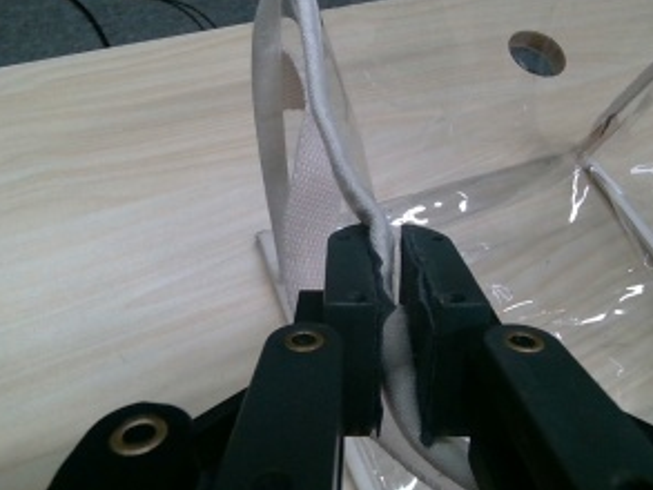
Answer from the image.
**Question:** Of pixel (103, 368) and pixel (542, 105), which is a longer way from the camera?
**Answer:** Pixel (542, 105)

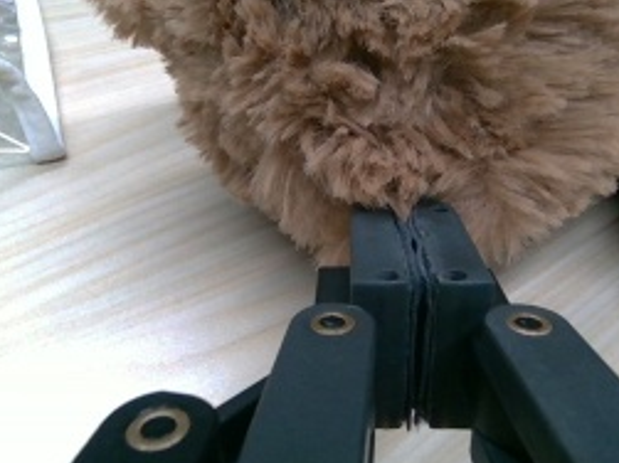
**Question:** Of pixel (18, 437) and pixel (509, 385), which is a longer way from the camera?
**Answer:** Pixel (18, 437)

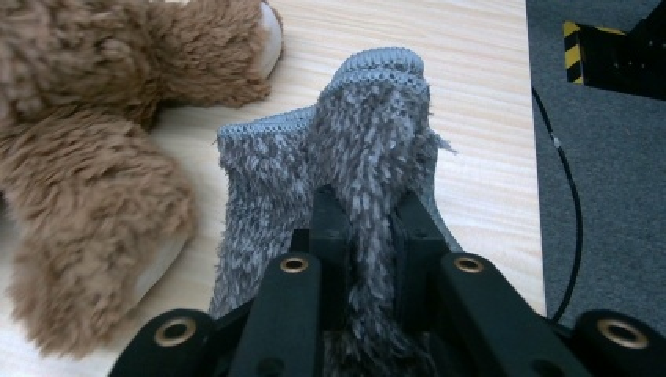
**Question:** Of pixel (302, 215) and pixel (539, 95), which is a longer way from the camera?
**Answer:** Pixel (539, 95)

